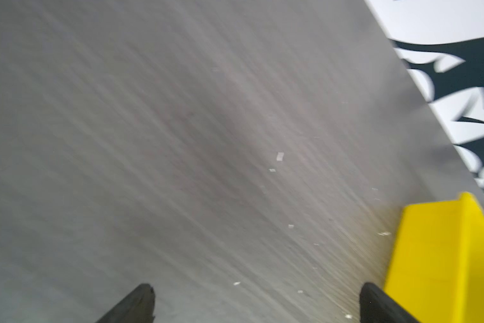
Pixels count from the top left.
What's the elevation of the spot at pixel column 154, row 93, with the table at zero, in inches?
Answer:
0.0
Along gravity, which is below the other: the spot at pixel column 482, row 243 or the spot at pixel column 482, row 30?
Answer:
spot at pixel column 482, row 243
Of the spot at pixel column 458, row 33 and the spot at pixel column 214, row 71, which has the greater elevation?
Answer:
spot at pixel column 458, row 33
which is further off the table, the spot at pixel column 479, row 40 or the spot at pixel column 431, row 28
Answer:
spot at pixel column 479, row 40
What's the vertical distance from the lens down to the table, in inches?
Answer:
6.7
